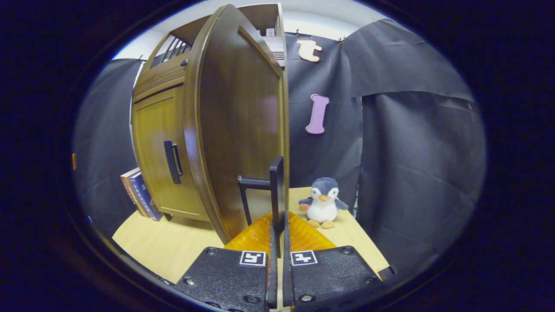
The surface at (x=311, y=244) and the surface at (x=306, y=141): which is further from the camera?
The surface at (x=306, y=141) is further away.
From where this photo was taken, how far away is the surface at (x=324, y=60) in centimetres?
Close to 73.0 centimetres.
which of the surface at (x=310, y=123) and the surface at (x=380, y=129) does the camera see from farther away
Farther: the surface at (x=310, y=123)
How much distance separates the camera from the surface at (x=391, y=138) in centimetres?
I'd estimate 55.0 centimetres.
